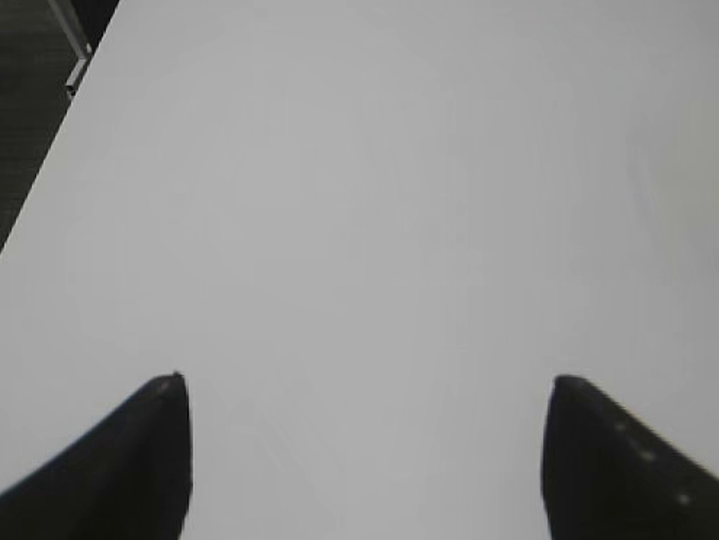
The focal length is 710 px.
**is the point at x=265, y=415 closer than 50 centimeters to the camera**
Yep.

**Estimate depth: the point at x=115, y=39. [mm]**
About 554 millimeters.

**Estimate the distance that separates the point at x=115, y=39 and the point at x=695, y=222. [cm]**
About 43.5 centimeters.

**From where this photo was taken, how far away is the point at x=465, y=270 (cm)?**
About 39.7 centimeters.

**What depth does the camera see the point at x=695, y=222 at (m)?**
About 0.401 meters.

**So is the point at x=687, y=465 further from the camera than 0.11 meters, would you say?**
Nope.

